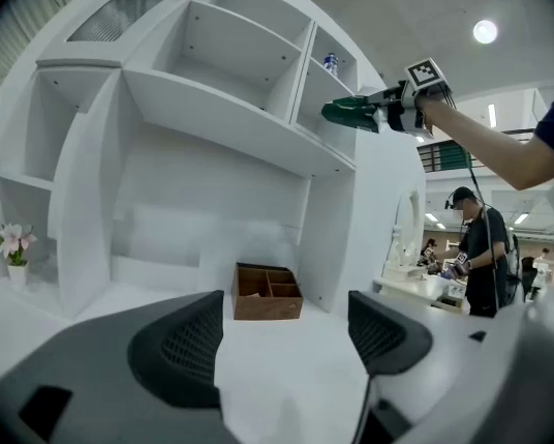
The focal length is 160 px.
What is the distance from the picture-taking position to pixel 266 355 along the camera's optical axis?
0.865 ft

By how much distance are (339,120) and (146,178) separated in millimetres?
605

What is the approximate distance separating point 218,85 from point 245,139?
0.936 ft

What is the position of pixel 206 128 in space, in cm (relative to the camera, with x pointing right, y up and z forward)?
(-21.3, 27.4, 40.2)

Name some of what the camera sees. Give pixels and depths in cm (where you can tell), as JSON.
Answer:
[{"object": "pack", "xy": [350, 112], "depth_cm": 32.1}, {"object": "person", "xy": [483, 248]}]

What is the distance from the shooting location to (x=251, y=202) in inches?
23.02

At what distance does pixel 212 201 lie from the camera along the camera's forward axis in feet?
1.695

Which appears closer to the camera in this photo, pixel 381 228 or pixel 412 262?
pixel 381 228

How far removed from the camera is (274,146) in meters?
0.454

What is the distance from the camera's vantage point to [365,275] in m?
0.947

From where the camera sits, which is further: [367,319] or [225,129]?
[225,129]

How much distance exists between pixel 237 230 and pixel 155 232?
277mm

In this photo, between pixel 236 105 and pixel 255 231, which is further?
pixel 255 231

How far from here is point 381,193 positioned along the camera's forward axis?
0.969 metres

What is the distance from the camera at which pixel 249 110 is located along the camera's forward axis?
29.9cm

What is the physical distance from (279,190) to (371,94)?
1.500 feet

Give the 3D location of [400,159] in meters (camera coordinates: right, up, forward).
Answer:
(1.128, 0.570, 1.134)

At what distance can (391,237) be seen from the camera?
1.099 meters
